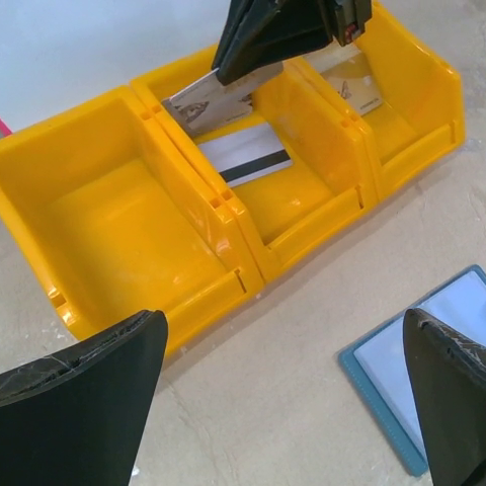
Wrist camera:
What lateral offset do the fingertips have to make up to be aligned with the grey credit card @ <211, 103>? left by 7.4 cm
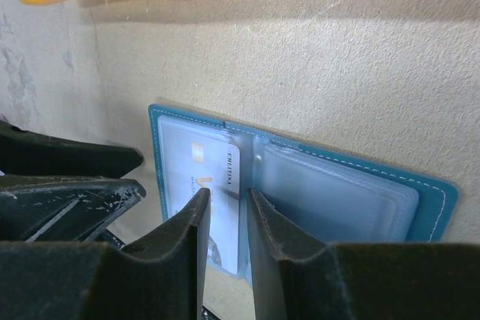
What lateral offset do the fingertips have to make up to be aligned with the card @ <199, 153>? left by 1.6 cm
